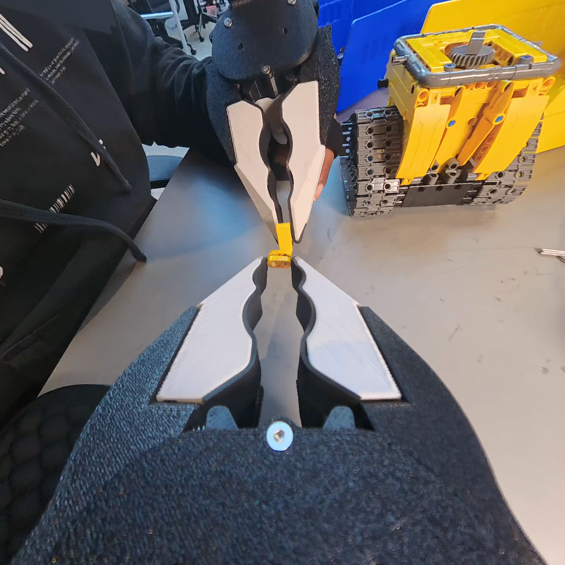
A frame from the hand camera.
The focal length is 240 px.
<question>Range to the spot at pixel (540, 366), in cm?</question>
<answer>16.2 centimetres</answer>
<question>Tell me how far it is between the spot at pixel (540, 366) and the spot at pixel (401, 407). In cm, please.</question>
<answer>17.8 centimetres</answer>
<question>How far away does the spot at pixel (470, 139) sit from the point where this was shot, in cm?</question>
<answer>19.5 centimetres</answer>
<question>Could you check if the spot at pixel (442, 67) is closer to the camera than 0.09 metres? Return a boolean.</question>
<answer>False</answer>
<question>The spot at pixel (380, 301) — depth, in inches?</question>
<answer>7.8 inches</answer>
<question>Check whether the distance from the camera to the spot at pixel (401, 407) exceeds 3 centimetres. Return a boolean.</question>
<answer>True</answer>
